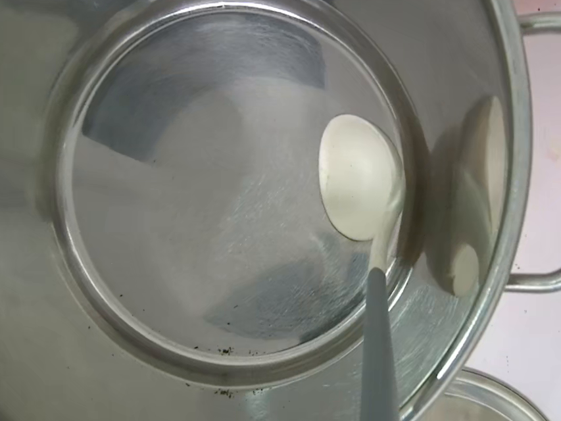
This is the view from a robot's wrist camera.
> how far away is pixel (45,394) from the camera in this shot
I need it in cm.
22.7
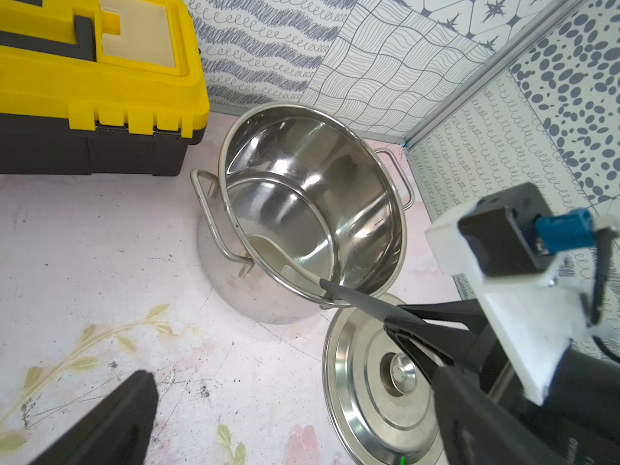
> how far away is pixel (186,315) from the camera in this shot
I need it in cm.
38.6
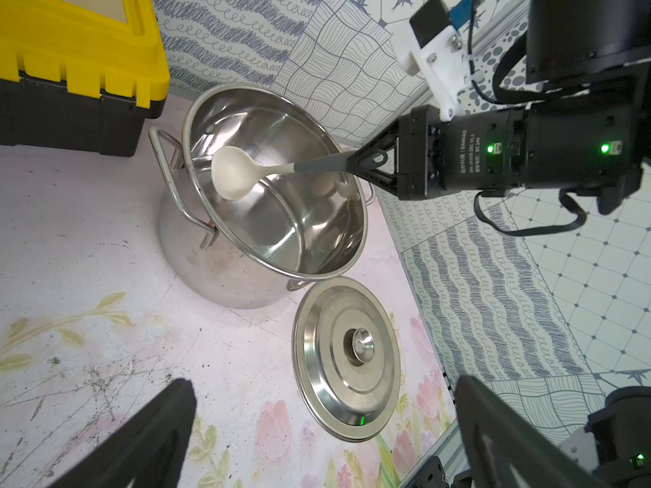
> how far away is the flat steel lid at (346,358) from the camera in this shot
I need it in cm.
48.7
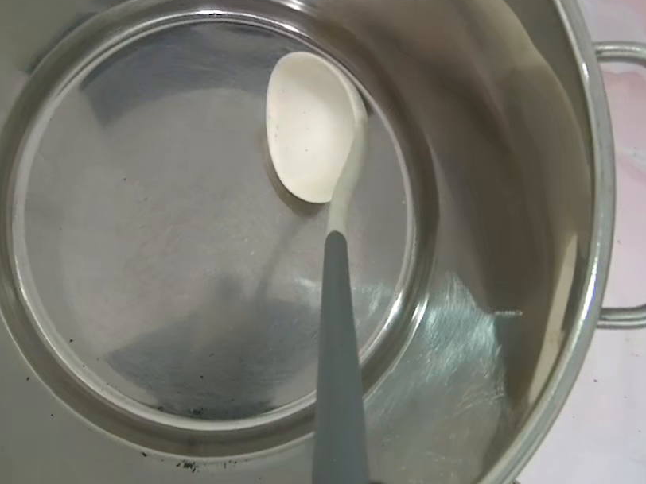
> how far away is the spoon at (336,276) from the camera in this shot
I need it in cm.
14.9
